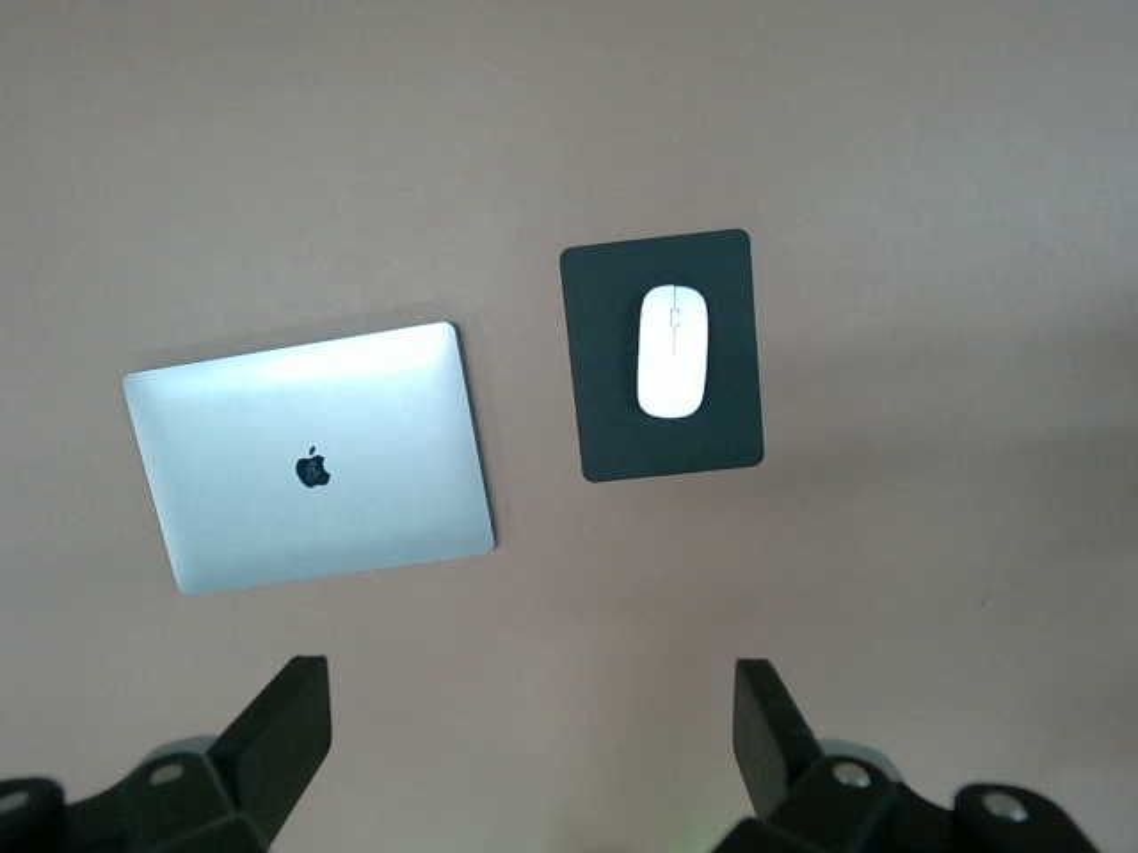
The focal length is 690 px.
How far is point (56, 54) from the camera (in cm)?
57.6
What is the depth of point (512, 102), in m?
0.58
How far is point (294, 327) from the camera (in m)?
0.61
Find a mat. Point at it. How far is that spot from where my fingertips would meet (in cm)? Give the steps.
Where the fingertips would meet: at (531, 694), depth ≈ 16.4 cm
Mat: at (614, 445), depth ≈ 62.4 cm
Ahead = object depth - fingertip depth = 62.4 - 16.4 = 46.0 cm
Right of the fingertips ≈ 4.6 cm
Down from the fingertips ≈ -5.2 cm
Distance = √(ahead² + right² + down²) = √(46.0² + 4.6² + (-5.2)²) = 46.5 cm
